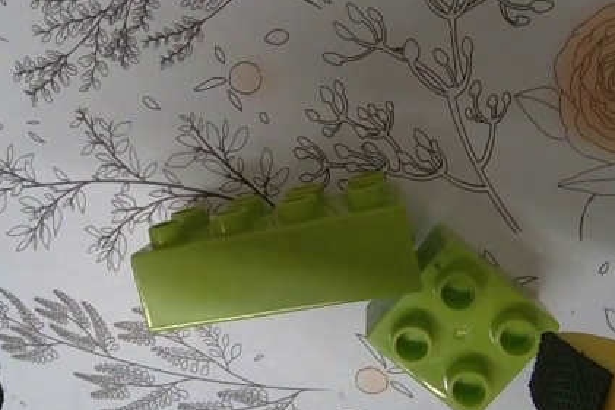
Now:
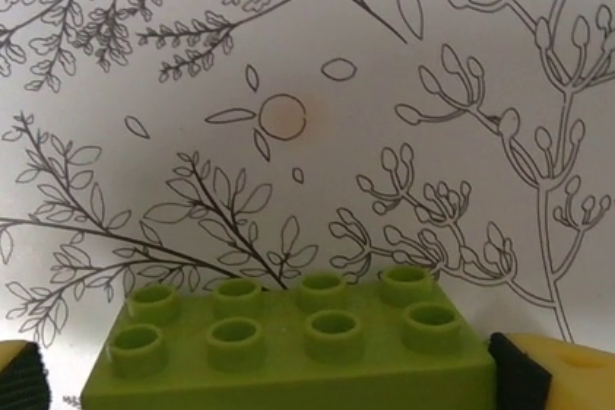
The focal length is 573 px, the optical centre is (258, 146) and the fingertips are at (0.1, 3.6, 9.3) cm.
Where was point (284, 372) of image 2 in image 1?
[264, 229]
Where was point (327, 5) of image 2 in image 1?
out of view
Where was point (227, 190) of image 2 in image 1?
[217, 137]
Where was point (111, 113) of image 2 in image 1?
[134, 96]
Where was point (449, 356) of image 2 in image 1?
[377, 208]
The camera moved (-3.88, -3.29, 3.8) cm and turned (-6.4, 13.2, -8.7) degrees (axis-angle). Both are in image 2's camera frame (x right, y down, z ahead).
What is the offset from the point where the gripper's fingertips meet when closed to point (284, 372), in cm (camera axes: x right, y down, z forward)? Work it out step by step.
Match in image 1: (264, 229)
Lens distortion: small
Without the rotation = (264, 229) rotated by (6.4, -13.2, 8.7) degrees = (123, 156)
Disparity in y = 156 - 372 = -216 px
Pixels from centre = 156 - 146 = 10 px
Depth = (focal length * move down - pixels from centre * move ahead) / disparity = (573 * (-3.29) - 10 * 3.8) / (-216) = (-1885.17 - 38) / (-216) = -1923.17 / (-216) = 8.9 cm
Right of the camera = (x - centre x) * depth / focal length = (284 - 258) * 8.9 / 573 = 0.4 cm
Down from the camera = (y - centre y) * depth / focal length = (372 - 146) * 8.9 / 573 = 3.5 cm
From the fingertips = (right, down, depth) - fingertips = (0.4, 3.5, 8.9) - (0.1, 3.6, 9.3) = (0.3, -0.1, -0.4) cm
Between the fingers? yes
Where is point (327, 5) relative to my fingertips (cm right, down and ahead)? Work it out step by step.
Match in image 1: out of view, so can't triangulate
Depth by eye ≈ 10.5 cm
Right of the camera = (x - centre x) * depth / focal length = (327 - 258) * 10.5 / 573 = 1.3 cm
Down from the camera = (y - centre y) * depth / focal length = (5 - 146) * 10.5 / 573 = -2.6 cm
From the fingertips = (right, down, depth) - fingertips = (1.3, -2.6, 10.5) - (0.1, 3.6, 9.3) = (1.2, -6.2, 1.2) cm
Between the fingers? no
